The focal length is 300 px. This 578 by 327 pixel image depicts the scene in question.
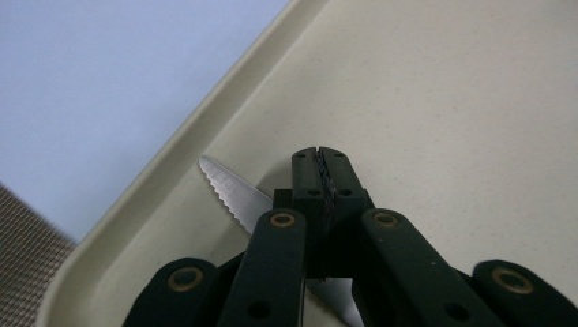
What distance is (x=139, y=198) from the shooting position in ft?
0.333

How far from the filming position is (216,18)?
0.451 feet

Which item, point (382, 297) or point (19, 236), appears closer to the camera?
point (382, 297)

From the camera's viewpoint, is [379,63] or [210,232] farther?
[379,63]

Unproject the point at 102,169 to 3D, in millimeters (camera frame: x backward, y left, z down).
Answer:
(-117, 74, 2)

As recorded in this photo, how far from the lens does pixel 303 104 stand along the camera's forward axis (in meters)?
0.121

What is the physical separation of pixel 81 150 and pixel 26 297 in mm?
55

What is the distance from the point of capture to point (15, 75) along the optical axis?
127mm

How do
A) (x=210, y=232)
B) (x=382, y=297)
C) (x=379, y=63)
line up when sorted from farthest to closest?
(x=379, y=63)
(x=210, y=232)
(x=382, y=297)

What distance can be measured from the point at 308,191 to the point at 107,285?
0.079 meters

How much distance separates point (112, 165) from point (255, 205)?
62 millimetres

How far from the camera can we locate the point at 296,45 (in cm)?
12.8

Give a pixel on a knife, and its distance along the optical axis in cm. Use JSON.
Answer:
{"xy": [231, 194], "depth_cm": 10.8}

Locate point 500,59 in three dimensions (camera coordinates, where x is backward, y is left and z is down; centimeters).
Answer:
(-13.0, -9.4, -4.7)

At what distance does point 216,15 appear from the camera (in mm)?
138

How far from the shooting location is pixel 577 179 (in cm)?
11.6

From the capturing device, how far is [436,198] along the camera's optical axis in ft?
0.369
